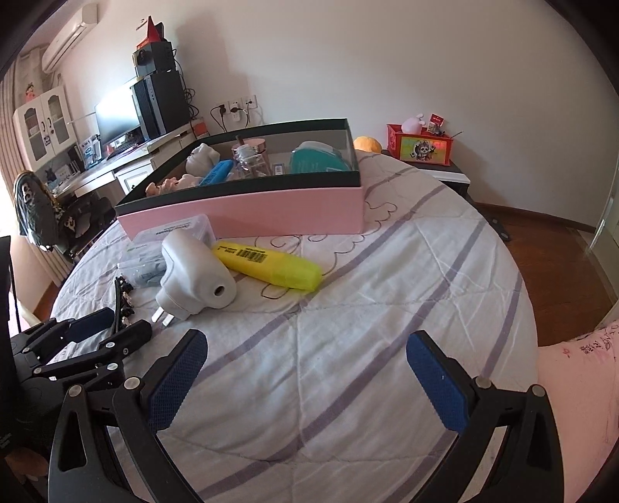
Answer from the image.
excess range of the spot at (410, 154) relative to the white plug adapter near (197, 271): 87.1cm
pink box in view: yes
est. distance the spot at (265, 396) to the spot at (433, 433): 9.2cm
